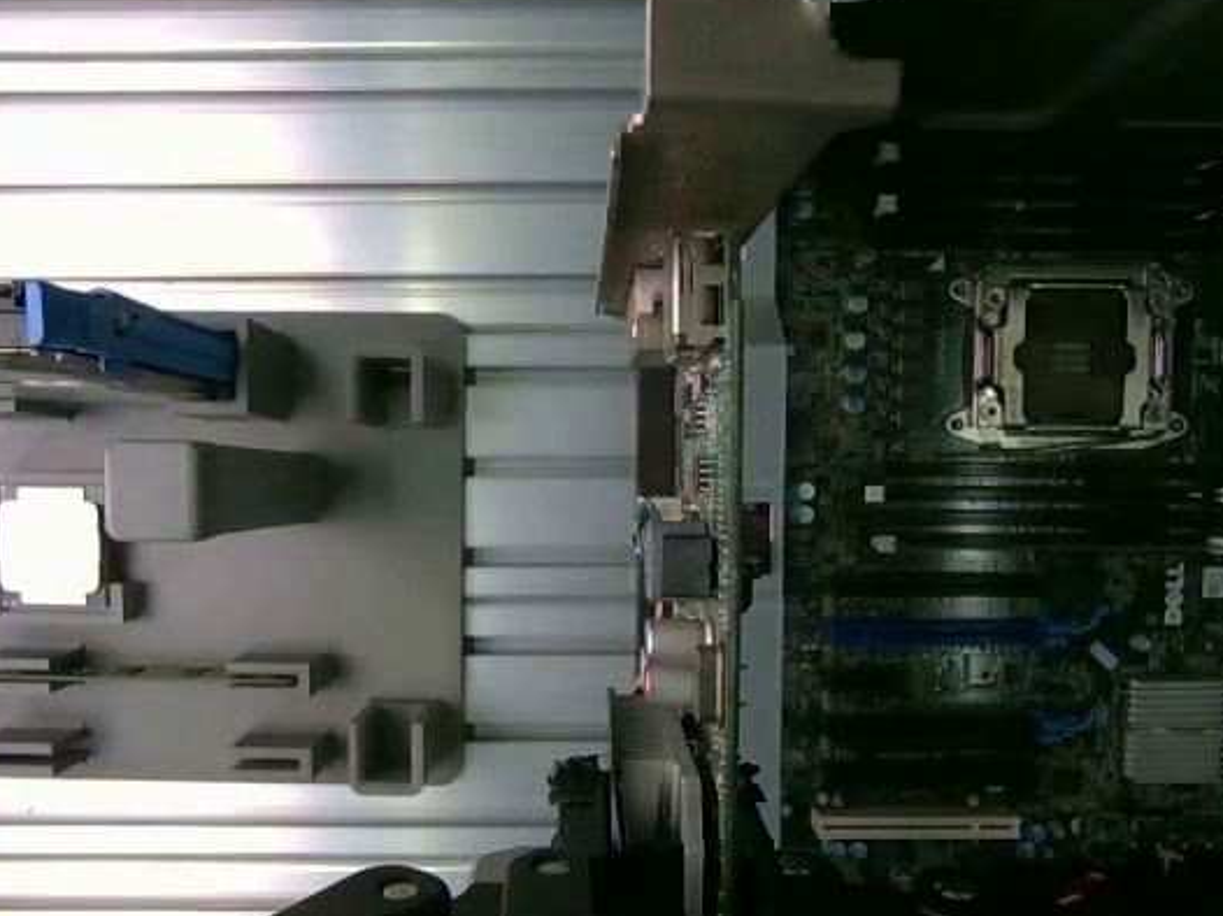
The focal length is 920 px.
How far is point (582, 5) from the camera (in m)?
0.388
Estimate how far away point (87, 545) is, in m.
0.386
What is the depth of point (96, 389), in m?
0.384
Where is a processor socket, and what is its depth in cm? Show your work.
Position in the image: (1075, 342)
Edges: (973, 356), (1173, 356)
Span in the image = 1173 - 973 = 200 px
True span ≈ 8.4 cm
Distance = focal length * true span / span in the image = 920 * 8.4 / 200 = 38.6 cm
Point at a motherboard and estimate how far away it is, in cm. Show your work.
Position in the image: (1068, 535)
Edges: (1064, 138), (1064, 859)
Span in the image = 859 - 138 = 721 px
True span ≈ 30.5 cm
Distance = focal length * true span / span in the image = 920 * 30.5 / 721 = 38.9 cm
